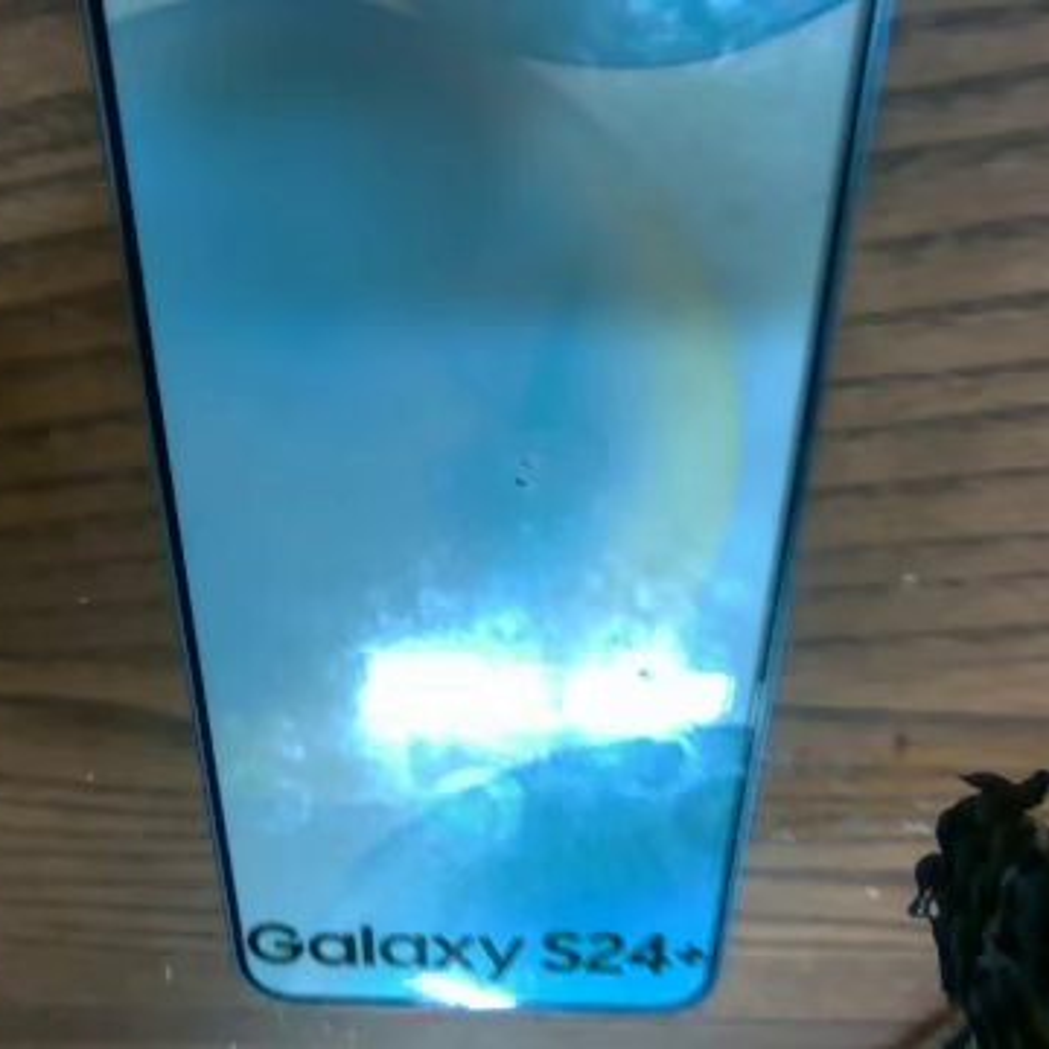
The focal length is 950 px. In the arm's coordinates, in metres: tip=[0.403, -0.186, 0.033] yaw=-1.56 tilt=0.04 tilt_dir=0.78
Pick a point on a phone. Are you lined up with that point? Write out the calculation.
Phone: at (485, 205)
Going straight down, the gripper lands at: (424, 686)
Error right in the image ≈ 0.006 m
Error up in the image ≈ 0.060 m
Image right, in the arm's axes = (cos(yaw), sin(yaw)) = (cos(-1.56), sin(-1.56)) = (0.011, -1.000)
Image up, in the arm's axes = (-sin(yaw), cos(yaw)) = (1.000, 0.011)
Move = error right × image right + error up × image up = 0.006 × (0.011, -1.000) + 0.060 × (1.000, 0.011) = (0.060, -0.005) m
New position = tip + move = (0.403, -0.186) + (0.060, -0.005) = (0.463, -0.191) m
Distance to move = √(0.060² + (-0.005)²) = 0.060 m
Lined up (within 0.02 m)? 0.060 ≥ 0.02, so no
